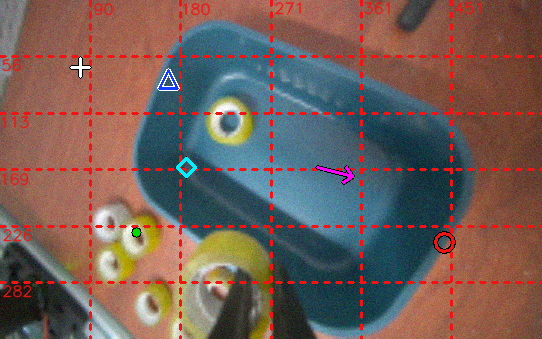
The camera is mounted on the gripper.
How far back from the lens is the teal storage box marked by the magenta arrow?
Depth: 187 millimetres.

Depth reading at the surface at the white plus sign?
That's 283 millimetres.

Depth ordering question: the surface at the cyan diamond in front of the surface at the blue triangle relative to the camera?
No.

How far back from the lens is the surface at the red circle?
Roughly 116 millimetres.

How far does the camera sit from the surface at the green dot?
I'd say 260 millimetres.

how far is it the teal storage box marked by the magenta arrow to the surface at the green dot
Roughly 282 millimetres in a straight line.

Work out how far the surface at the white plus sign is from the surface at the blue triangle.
They're about 223 millimetres apart.

